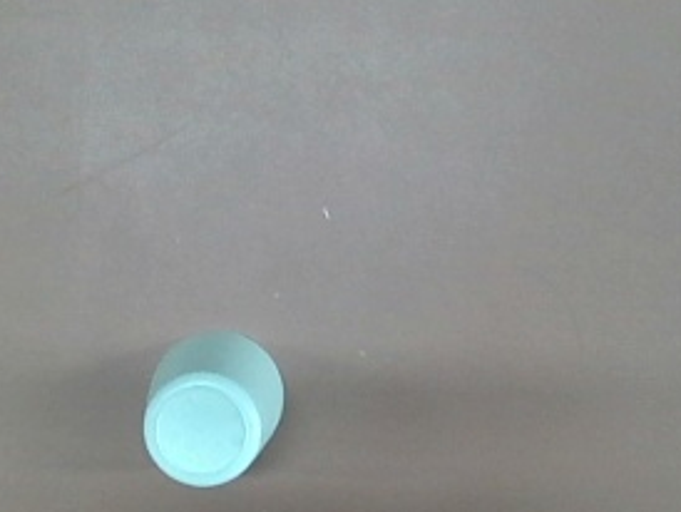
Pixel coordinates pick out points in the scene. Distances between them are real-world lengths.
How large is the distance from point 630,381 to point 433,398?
11.0cm

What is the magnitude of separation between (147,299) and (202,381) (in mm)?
95

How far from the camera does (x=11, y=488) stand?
0.531m

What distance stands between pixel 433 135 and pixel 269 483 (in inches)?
8.40

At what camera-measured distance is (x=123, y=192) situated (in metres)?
0.525

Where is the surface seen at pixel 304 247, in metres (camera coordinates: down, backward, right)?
(-0.004, -0.531, -0.020)

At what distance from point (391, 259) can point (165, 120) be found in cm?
14.4

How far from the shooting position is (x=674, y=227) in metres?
0.538

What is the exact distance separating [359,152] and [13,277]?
20.2 cm

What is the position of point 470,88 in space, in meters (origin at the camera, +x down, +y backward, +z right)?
(-0.089, -0.530, 0.069)

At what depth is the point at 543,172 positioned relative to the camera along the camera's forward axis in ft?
1.751

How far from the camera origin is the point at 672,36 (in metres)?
0.533

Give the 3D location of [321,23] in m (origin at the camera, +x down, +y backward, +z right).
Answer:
(-0.123, -0.524, -0.011)

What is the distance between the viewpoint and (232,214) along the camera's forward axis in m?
0.528

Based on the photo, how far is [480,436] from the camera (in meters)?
0.541

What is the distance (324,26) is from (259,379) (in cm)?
19.1

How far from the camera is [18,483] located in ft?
1.743

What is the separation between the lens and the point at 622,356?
0.541 metres
